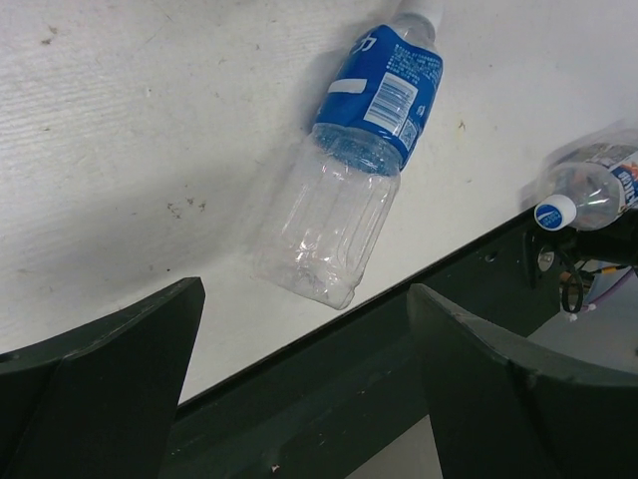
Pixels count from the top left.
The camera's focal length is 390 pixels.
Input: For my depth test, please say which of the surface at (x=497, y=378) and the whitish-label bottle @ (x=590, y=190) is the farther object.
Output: whitish-label bottle @ (x=590, y=190)
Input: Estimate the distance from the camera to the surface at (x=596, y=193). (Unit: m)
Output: 0.36
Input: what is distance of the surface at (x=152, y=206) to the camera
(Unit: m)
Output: 0.22
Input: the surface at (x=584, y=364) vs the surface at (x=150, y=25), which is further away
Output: surface at (x=150, y=25)
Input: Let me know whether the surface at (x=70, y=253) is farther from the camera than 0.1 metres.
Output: yes
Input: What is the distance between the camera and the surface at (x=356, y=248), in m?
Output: 0.22
